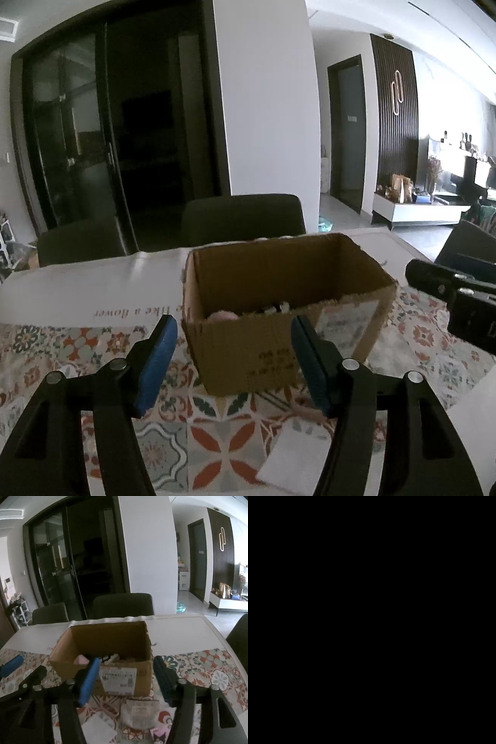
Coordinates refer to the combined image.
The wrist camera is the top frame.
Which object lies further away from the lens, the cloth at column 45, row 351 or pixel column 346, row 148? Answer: Pixel column 346, row 148, it's more distant.
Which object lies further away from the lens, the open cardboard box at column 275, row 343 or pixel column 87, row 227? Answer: Pixel column 87, row 227, it's more distant.
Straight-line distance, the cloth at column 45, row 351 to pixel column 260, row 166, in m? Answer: Around 1.371 metres.
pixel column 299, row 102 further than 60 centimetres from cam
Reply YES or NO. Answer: YES
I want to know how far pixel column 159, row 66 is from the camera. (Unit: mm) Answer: I'd estimate 1116 millimetres.
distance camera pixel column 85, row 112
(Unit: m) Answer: Roughly 1.099 metres.
